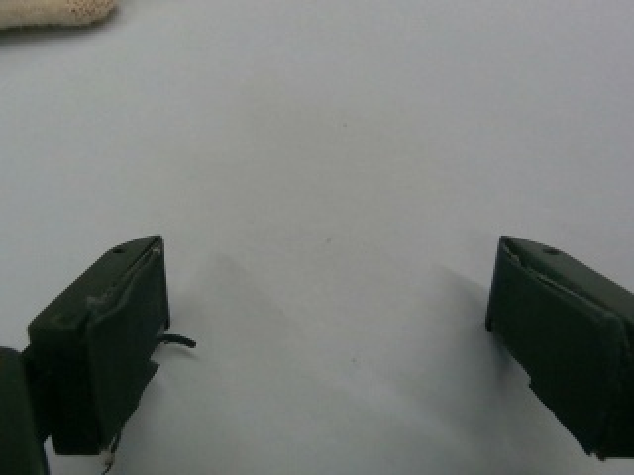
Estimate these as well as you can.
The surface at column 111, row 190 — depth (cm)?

11.9 centimetres

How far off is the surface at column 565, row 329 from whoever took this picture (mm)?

70 millimetres

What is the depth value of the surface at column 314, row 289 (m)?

0.108 metres

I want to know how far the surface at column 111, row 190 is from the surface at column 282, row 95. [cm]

6.1 centimetres

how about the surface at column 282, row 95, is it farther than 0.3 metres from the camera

No

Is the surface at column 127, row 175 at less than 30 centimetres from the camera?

Yes

